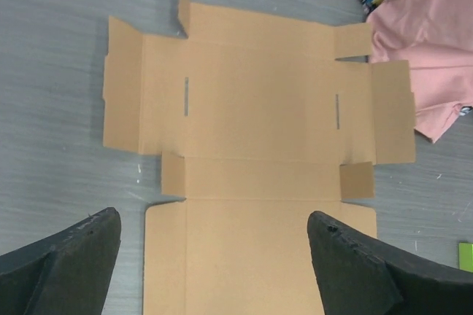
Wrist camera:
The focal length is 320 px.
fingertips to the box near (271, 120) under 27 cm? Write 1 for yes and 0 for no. 0
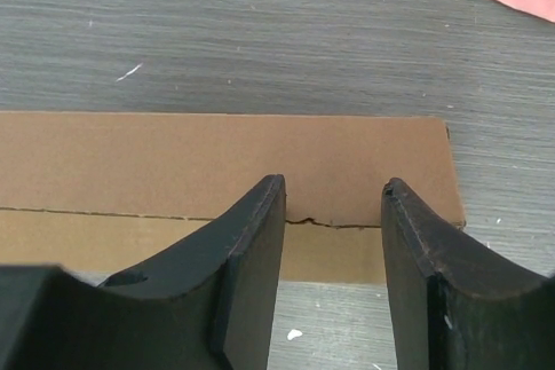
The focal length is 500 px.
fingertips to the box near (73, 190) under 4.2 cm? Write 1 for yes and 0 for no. 0
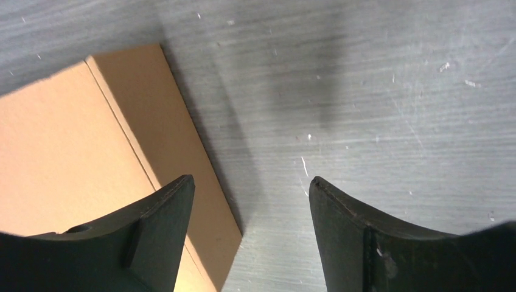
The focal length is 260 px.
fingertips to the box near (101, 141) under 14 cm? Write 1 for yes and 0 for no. 1
